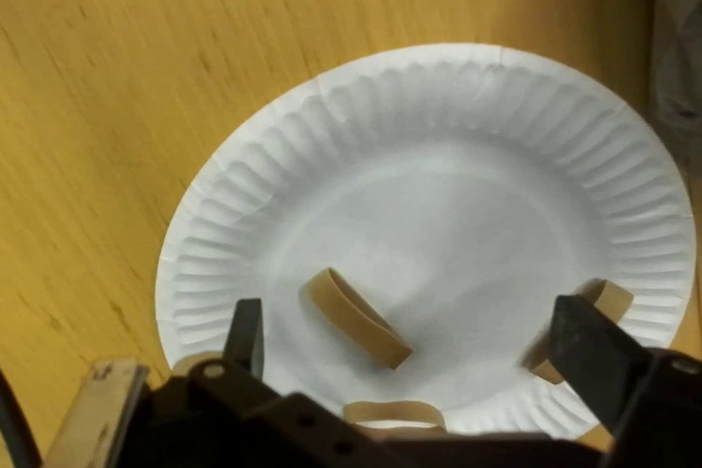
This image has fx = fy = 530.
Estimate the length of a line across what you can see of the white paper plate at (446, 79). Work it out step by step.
Physical span: about 21.1 cm
Edges: (186, 191), (693, 275)
Apparent span = sqrt((693 - 186)^2 + (275 - 191)^2) = 514 px
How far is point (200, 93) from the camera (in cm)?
19.9
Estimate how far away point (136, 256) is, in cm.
23.2
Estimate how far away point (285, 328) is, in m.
0.249
